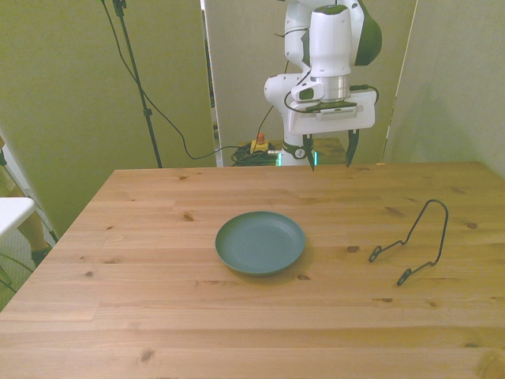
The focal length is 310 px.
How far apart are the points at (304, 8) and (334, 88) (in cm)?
33.9
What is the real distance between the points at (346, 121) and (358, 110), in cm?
3.5
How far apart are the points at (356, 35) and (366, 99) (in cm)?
14.1
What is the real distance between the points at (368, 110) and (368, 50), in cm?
13.3
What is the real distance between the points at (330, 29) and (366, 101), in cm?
17.4
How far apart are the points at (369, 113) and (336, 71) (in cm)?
13.0
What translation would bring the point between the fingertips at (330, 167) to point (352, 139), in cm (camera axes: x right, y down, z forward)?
4.1, -6.4, -4.5
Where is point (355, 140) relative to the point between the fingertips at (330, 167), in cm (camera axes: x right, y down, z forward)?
4.9, -6.0, -4.3
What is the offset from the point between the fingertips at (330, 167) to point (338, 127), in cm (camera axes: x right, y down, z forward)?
0.3, -8.7, -6.5
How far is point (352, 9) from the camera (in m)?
0.734
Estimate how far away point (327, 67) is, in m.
0.633
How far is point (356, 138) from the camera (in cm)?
72.9
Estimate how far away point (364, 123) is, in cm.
70.5
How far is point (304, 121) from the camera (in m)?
0.705
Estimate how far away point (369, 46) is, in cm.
68.2
